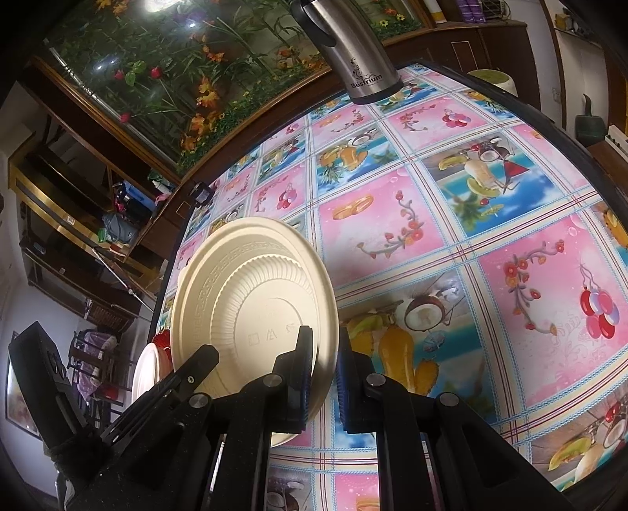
Which is farther out, point (169, 186) or point (327, 382)? Answer in a sentence. It would be point (169, 186).
Depth reading at point (292, 114)? Tell me briefly. 108.9 centimeters, roughly.
Let me know the depth of point (312, 194). Tell me briefly. Roughly 33.7 centimeters.
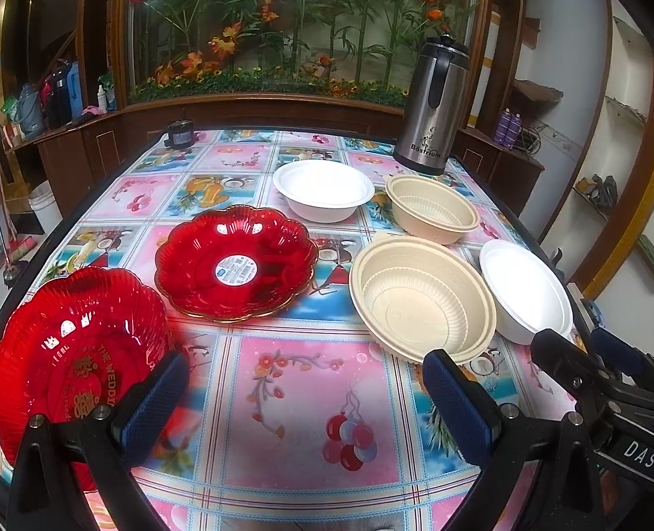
Which is farther out, point (262, 380) or point (321, 254)? Answer in a sentence. It would be point (321, 254).
Depth reading at point (73, 353)? Tell me briefly. 16.4 centimeters, roughly.
Let me know the depth of point (143, 139). Tell me briefly. Roughly 109.9 centimeters.
